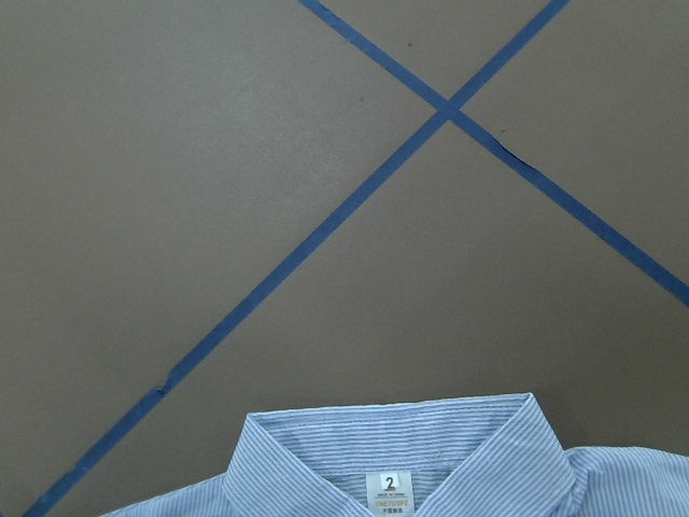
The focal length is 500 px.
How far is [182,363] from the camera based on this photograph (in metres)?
0.315

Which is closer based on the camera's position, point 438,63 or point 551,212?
point 551,212

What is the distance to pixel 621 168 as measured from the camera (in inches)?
12.36

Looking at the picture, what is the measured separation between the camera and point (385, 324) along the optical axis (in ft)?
1.006

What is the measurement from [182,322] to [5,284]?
0.137 m

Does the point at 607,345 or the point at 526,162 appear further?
the point at 526,162

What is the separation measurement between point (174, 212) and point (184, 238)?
0.021m

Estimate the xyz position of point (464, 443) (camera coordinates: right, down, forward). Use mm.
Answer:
(67, 105, 279)

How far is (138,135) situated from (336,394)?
0.239 m

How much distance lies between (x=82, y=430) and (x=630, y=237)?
357 millimetres

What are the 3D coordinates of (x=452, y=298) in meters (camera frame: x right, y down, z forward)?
(0.066, 0.026, 0.306)

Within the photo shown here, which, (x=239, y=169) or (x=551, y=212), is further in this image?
(x=239, y=169)

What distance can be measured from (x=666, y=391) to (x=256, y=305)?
243 mm

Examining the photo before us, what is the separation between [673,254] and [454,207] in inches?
5.14

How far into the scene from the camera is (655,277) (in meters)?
0.292

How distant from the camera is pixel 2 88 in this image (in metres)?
0.402

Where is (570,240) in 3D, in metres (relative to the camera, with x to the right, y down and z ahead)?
(0.138, -0.010, 0.306)

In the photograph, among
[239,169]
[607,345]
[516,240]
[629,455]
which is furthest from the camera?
[239,169]

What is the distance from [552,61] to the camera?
1.120 ft

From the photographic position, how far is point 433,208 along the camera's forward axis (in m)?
0.324

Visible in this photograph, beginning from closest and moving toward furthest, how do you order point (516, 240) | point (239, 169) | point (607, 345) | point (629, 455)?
1. point (629, 455)
2. point (607, 345)
3. point (516, 240)
4. point (239, 169)

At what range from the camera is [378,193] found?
332 mm

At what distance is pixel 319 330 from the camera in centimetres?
31.1
